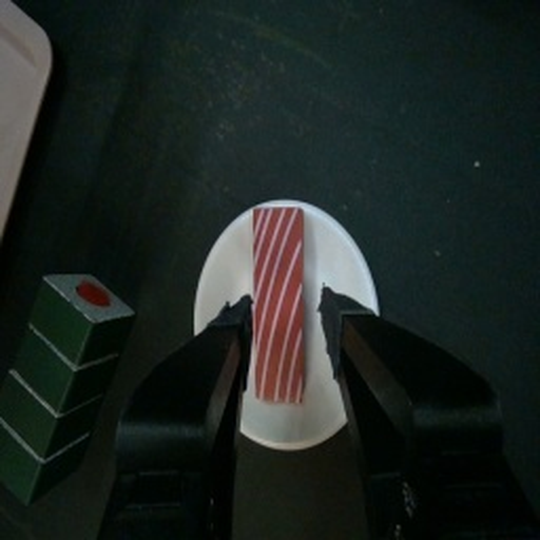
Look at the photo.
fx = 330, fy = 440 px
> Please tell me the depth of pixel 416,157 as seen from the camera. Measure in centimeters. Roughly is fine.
approximately 17 cm
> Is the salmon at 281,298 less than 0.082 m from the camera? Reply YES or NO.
NO
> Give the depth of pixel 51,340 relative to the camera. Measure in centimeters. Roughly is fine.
approximately 19 cm
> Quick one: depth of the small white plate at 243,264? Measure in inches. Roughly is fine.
approximately 7 in
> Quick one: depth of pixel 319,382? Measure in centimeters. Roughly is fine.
approximately 18 cm
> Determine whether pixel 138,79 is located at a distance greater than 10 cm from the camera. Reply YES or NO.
YES
